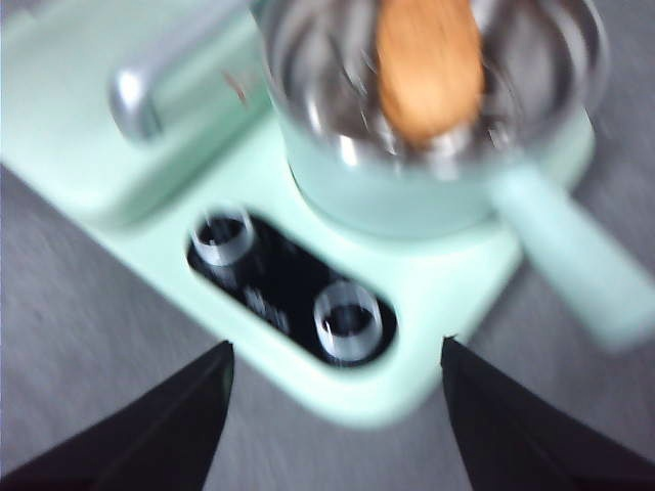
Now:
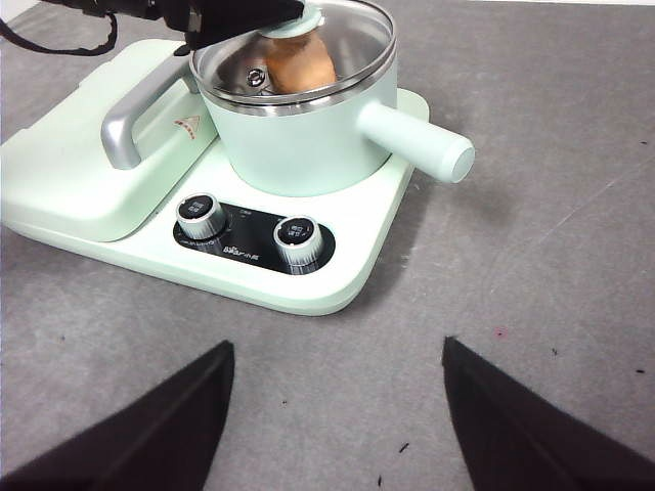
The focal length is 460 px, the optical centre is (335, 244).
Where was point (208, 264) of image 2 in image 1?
[220, 315]
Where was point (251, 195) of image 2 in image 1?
[301, 216]
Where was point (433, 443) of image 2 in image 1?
out of view
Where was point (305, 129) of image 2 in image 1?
[403, 188]
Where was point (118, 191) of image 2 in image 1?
[119, 178]
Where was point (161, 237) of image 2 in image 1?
[167, 248]
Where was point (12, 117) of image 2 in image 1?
out of view
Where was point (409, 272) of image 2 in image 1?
hidden
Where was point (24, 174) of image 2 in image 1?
[6, 102]
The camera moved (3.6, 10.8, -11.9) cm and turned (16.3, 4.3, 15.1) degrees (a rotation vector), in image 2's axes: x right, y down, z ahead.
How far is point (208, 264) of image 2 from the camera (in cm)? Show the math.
Same point in image 1: (220, 315)
Lens distortion: small
Corrected for the turn = (220, 315) rotated by (-16.3, -4.3, -15.1) degrees = (213, 498)
Disparity in y = 498 - 264 = 234 px
Pixels from centre = 498 - 244 = 254 px
Depth = (focal length * move down - pixels from centre * move ahead) / disparity = (460 * 10.8 - 254 * (-11.9)) / 234 = (4968 - (-3022.6)) / 234 = 7990.6 / 234 = 34.1 cm
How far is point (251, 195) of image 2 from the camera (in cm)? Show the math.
Same point in image 1: (301, 216)
Lens distortion: small
Corrected for the turn = (301, 216) rotated by (-16.3, -4.3, -15.1) degrees = (276, 363)
Disparity in y = 363 - 195 = 168 px
Pixels from centre = 363 - 244 = 119 px
Depth = (focal length * move down - pixels from centre * move ahead) / disparity = (460 * 10.8 - 119 * (-11.9)) / 168 = (4968 - (-1416.1)) / 168 = 6384.1 / 168 = 38.0 cm
